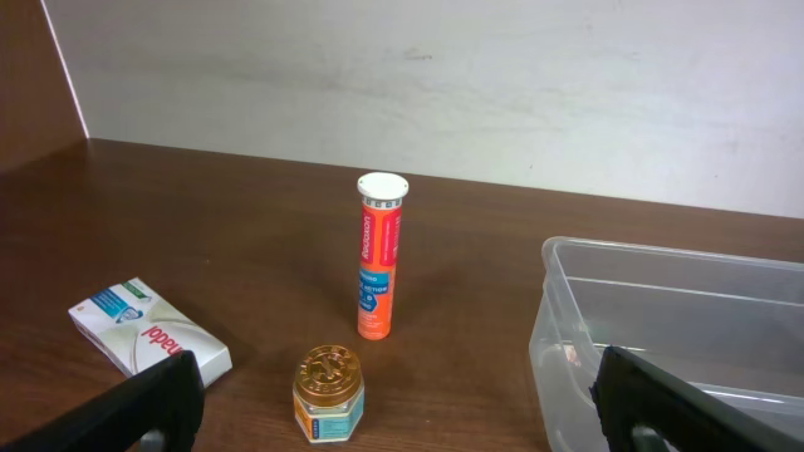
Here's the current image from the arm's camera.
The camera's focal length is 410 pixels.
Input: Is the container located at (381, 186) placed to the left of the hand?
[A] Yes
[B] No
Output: [A] Yes
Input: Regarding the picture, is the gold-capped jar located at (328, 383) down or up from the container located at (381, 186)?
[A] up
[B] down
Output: [B] down
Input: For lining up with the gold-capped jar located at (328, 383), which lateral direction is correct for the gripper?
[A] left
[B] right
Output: [A] left
